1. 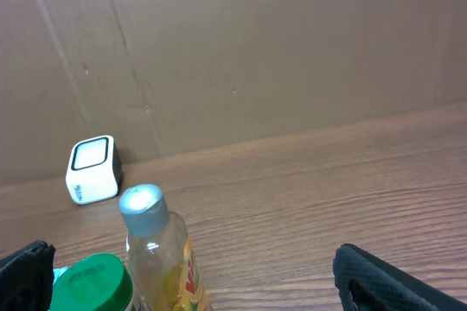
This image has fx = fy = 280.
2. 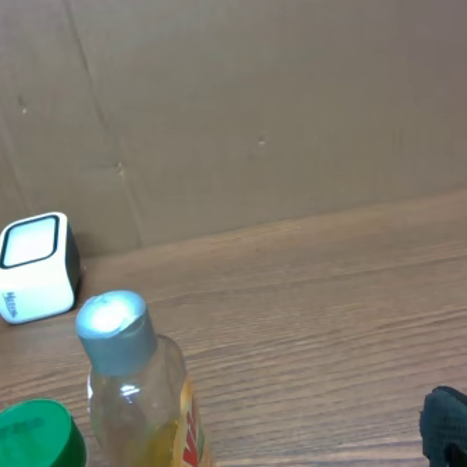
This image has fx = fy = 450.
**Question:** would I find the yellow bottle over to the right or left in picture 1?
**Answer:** left

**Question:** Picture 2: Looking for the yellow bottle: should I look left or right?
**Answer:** left

